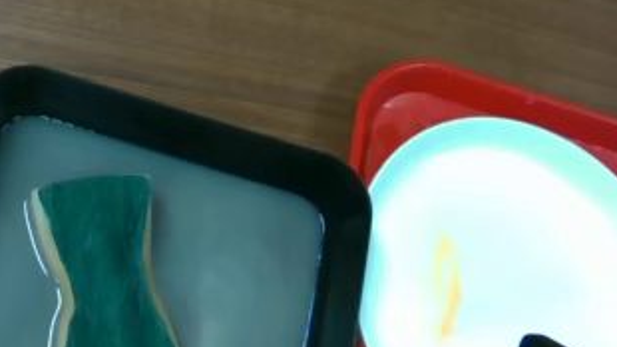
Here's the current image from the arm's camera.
Depth of the spot at x=130, y=0 from the viewer?
A. 0.35 meters
B. 0.67 meters
A. 0.35 meters
Compute the depth of the spot at x=407, y=206 in camera coordinates.
A. 0.36 meters
B. 0.24 meters
A. 0.36 meters
What is the distance between the camera and the spot at x=291, y=132?
A. 0.36 meters
B. 0.21 meters
A. 0.36 meters
How far is the spot at x=136, y=112 from where the picture was taken?
A. 0.29 meters
B. 0.44 meters
C. 0.65 meters
D. 0.20 meters
A. 0.29 meters
